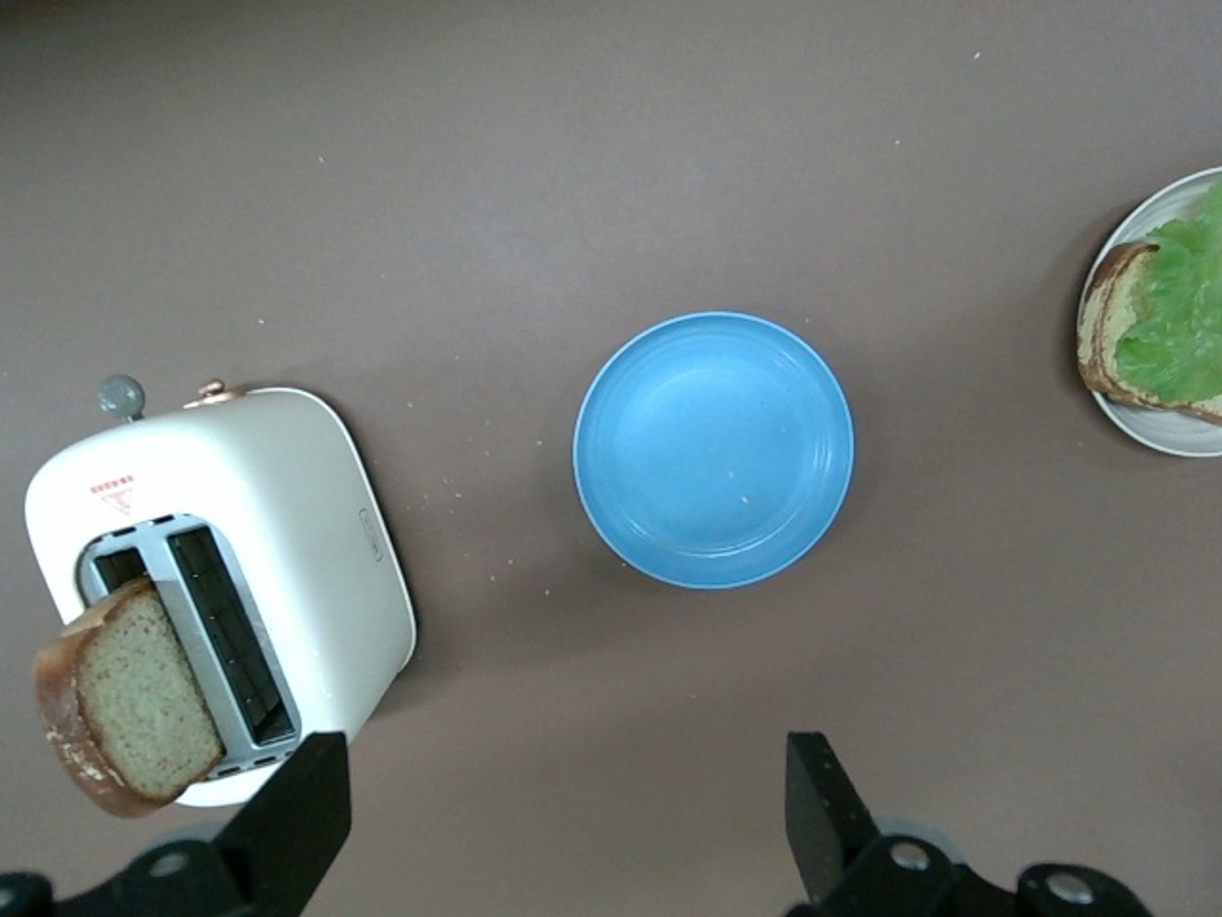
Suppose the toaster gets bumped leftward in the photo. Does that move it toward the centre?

No.

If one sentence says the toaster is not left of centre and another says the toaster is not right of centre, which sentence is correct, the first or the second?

The second.

